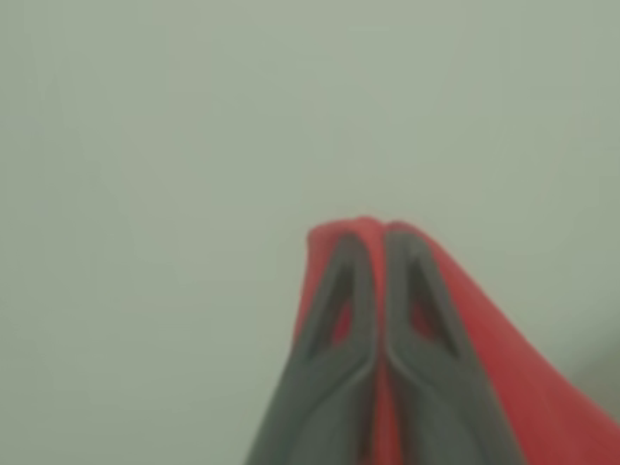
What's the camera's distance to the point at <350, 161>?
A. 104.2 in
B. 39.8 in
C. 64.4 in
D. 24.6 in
D

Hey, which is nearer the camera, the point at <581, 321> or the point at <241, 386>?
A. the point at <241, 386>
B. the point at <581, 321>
A

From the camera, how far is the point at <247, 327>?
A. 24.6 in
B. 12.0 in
A

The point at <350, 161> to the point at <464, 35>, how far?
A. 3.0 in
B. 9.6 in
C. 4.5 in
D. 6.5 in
D

